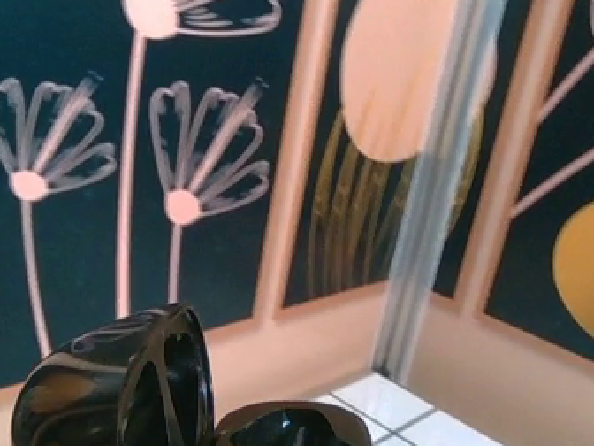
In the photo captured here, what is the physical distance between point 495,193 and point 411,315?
0.648 ft

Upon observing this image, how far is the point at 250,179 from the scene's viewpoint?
0.669 meters

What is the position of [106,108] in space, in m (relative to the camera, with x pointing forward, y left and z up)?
(0.530, 0.143, 0.085)

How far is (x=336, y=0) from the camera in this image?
0.681 m

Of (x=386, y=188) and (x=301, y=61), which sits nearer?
(x=301, y=61)

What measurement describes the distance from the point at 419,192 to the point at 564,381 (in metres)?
0.286

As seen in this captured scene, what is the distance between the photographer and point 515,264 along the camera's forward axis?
848 mm

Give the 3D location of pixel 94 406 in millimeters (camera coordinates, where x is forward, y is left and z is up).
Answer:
(66, 20, -18)

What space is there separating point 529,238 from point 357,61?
0.978 feet

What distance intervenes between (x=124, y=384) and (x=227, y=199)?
0.590 metres

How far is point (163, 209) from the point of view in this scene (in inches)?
23.71

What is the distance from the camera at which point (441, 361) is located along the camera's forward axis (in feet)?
3.041

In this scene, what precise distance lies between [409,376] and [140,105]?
0.582 meters

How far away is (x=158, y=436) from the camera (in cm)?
7.4

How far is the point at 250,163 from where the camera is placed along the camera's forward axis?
2.176ft

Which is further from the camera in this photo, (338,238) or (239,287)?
(338,238)

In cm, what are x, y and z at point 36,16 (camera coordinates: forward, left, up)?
(46.9, 17.3, 13.6)

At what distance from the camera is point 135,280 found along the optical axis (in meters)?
0.603

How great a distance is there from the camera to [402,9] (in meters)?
0.760

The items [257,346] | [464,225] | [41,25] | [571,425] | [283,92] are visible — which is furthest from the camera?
[464,225]

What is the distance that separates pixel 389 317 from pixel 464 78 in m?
0.321

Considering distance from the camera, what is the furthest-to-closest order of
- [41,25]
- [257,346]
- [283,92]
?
[257,346], [283,92], [41,25]

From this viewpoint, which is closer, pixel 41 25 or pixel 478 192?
pixel 41 25
